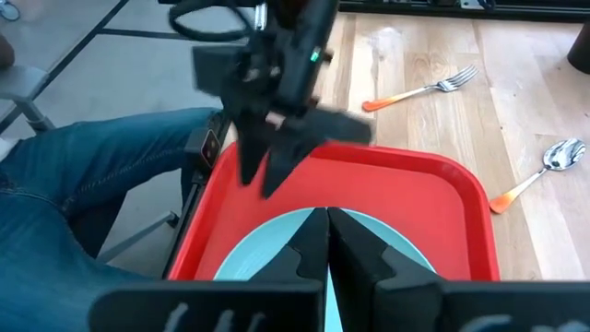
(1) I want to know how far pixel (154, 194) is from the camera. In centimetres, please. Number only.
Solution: 130.0
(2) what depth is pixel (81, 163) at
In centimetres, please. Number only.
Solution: 55.5
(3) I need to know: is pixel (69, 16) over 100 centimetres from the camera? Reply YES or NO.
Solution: YES
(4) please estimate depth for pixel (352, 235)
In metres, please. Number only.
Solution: 0.081
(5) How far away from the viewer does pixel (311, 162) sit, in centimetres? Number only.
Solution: 42.7
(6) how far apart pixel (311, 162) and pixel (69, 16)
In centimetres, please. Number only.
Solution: 279.9
